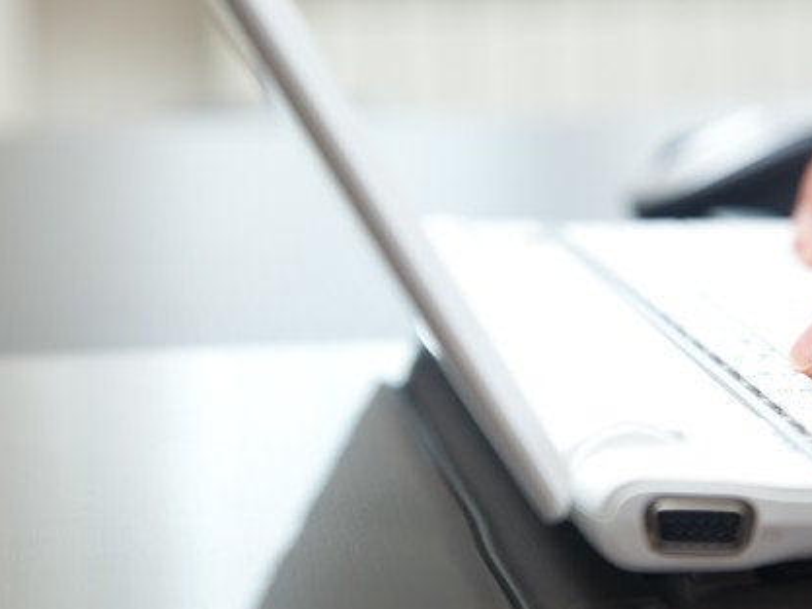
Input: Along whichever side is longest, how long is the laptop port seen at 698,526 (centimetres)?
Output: 1.7 cm
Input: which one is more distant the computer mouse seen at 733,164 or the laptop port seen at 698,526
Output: The computer mouse
